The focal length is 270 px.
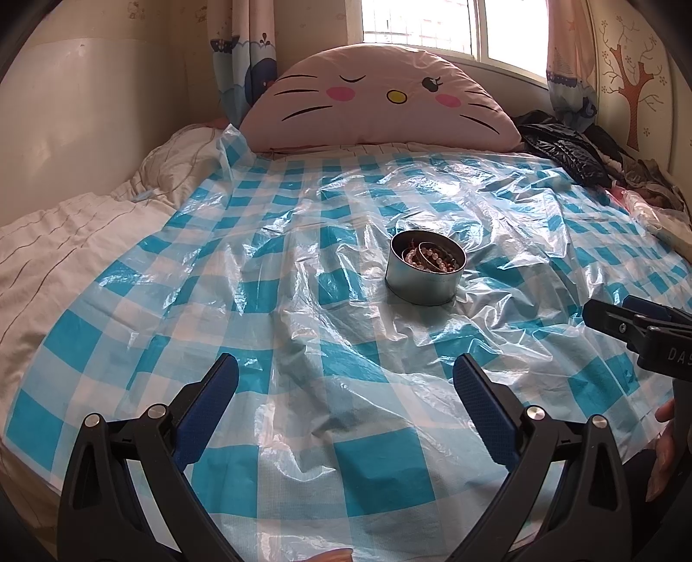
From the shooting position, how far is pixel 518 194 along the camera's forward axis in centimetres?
54.5

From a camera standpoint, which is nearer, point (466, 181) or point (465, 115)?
point (466, 181)

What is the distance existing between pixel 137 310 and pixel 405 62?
108.2 centimetres

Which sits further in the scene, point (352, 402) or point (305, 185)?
point (305, 185)

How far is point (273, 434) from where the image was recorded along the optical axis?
168 millimetres

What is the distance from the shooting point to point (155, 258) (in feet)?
1.032

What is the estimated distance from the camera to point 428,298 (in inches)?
11.69

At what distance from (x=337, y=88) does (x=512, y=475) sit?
39.85 inches

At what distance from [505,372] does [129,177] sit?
101.6 centimetres

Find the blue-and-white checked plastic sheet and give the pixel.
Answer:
[302, 311]

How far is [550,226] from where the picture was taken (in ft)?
1.279

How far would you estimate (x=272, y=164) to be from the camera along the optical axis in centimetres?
78.2

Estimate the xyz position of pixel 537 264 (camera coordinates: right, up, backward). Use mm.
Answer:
(267, 23, -296)

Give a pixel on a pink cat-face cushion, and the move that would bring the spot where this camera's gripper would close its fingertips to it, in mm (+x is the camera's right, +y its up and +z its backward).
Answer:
(381, 100), offset (130, 666, -635)

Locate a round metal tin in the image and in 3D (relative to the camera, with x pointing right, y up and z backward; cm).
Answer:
(426, 276), at (9.0, 0.5, -28.0)

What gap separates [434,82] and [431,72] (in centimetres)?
4.9

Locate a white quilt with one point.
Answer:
(65,241)

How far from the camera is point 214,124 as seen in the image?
79.1 centimetres

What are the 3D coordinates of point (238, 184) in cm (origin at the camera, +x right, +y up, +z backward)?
(-28.0, 25.9, -63.9)

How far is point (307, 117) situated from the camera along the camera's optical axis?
78.1 centimetres

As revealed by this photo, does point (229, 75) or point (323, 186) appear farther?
point (229, 75)
